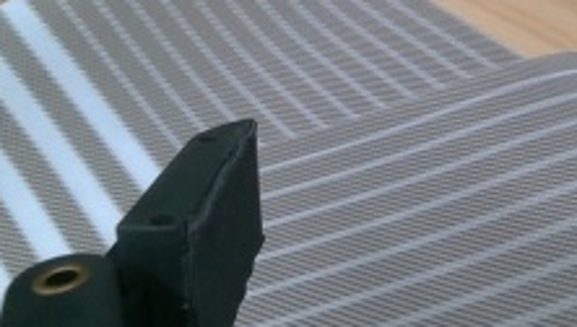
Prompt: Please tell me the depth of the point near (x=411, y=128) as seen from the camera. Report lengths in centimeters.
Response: 23.8 cm

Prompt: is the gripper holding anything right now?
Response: No, nothing is visibly held by the gripper.

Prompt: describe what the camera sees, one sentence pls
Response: A dark gripper part sits in front of grey woven material with white stripes, with a bit of light wood showing at the top right.

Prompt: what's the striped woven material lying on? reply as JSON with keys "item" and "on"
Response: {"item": "striped woven material", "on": "light wooden surface"}

